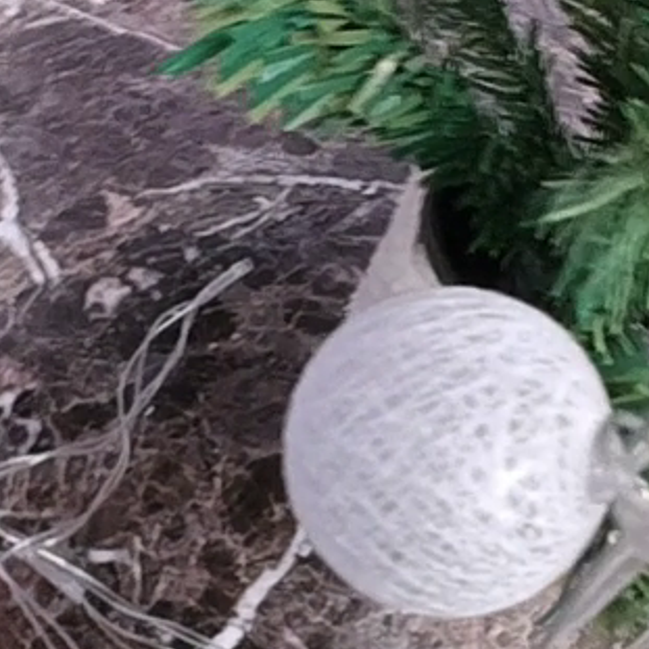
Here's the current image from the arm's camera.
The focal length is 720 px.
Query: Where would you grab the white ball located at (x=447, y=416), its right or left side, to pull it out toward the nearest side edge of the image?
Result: right
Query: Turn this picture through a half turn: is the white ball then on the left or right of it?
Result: left
